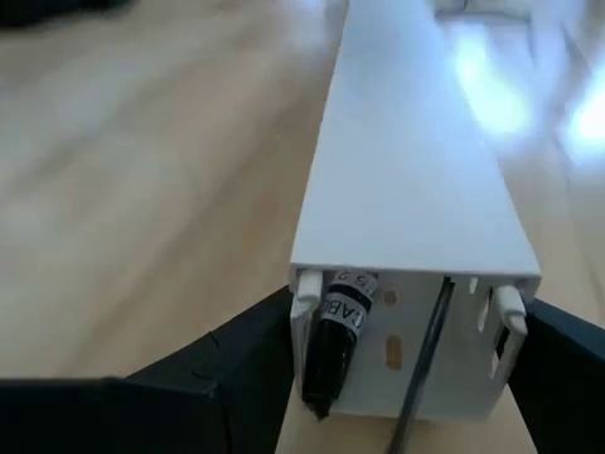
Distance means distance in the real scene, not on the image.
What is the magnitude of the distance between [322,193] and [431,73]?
78mm

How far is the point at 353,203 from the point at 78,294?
119 millimetres

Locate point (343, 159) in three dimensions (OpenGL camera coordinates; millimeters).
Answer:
(10, 17, -102)

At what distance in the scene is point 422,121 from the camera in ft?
0.377

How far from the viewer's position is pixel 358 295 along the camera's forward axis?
8.0cm

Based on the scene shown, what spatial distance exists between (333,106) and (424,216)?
0.181 feet

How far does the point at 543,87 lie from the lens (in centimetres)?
25.8

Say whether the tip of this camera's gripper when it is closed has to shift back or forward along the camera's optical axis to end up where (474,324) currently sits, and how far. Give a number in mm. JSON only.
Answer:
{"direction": "back", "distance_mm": 29}

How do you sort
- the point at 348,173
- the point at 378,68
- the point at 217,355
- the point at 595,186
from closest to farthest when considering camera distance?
1. the point at 217,355
2. the point at 348,173
3. the point at 378,68
4. the point at 595,186

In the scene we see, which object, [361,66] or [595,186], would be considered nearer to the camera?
[361,66]

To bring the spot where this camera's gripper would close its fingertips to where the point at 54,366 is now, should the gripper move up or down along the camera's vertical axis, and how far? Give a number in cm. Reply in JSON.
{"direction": "down", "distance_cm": 2.3}

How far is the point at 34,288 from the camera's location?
0.160m

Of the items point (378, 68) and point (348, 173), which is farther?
point (378, 68)

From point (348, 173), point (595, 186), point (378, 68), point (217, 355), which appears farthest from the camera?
point (595, 186)

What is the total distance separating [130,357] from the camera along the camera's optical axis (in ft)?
0.453

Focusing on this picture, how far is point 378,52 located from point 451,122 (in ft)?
0.202

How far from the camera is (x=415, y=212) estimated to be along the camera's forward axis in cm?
8.6

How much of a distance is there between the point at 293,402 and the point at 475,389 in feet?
0.187

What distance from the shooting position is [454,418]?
3.48 inches

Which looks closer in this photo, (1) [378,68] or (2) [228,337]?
(2) [228,337]

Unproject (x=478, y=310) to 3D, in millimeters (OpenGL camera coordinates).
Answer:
(35, -17, -77)

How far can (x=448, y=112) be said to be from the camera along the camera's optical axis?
118 mm

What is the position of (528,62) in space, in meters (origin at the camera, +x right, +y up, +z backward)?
(0.166, 0.121, -0.283)

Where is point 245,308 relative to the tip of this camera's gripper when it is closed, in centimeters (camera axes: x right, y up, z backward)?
(-4.2, -0.9, -4.2)

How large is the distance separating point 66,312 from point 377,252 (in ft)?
0.402

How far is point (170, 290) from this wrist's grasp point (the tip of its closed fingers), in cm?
8.8

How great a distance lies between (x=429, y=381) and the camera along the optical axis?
0.284 feet
